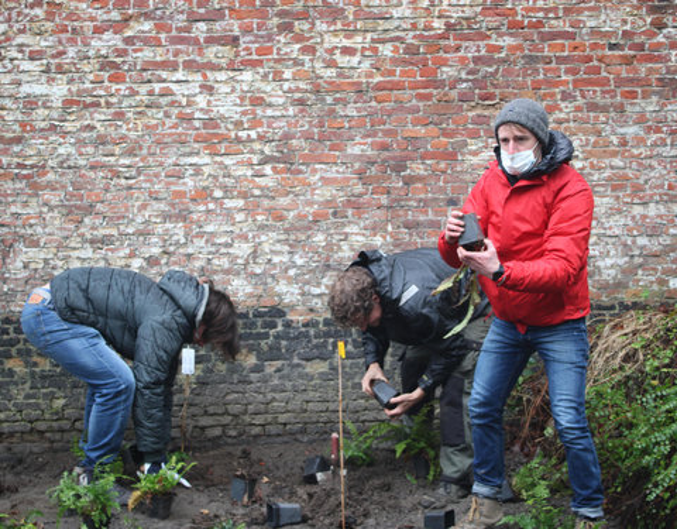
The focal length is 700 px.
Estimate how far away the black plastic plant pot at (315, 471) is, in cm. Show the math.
Edges: (317, 455), (317, 484)
Real span ≈ 21.2 cm
Span in pixels = 484 - 455 = 29 px
Depth = focal length · real span / span in pixels = 700 · 21.2 / 29 = 511.7 cm
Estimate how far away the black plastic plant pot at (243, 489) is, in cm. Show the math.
Edges: (243, 477), (243, 504)
Real span ≈ 18.1 cm
Span in pixels = 504 - 477 = 27 px
Depth = focal length · real span / span in pixels = 700 · 18.1 / 27 = 469.3 cm
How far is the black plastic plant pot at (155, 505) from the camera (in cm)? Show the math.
Edges: (135, 507), (171, 507)
Real span ≈ 22.8 cm
Span in pixels = 171 - 135 = 36 px
Depth = focal length · real span / span in pixels = 700 · 22.8 / 36 = 443.3 cm
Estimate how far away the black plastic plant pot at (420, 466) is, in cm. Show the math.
Edges: (421, 454), (421, 479)
Real span ≈ 17.8 cm
Span in pixels = 479 - 454 = 25 px
Depth = focal length · real span / span in pixels = 700 · 17.8 / 25 = 498.4 cm
